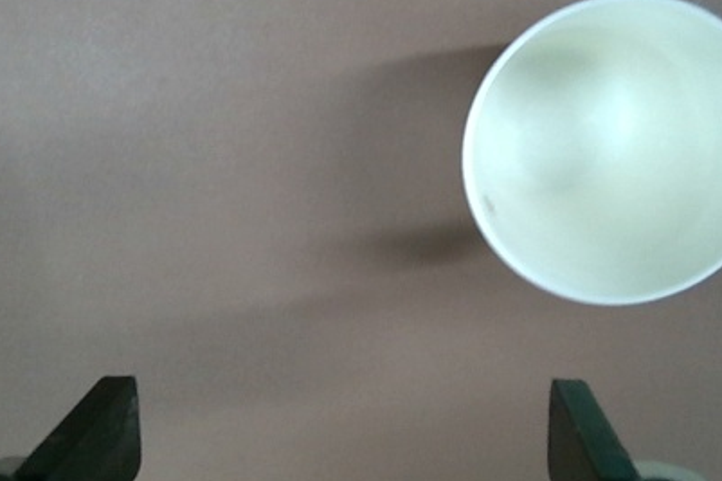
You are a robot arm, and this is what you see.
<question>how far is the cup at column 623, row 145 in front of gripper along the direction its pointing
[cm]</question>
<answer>8.9 cm.</answer>
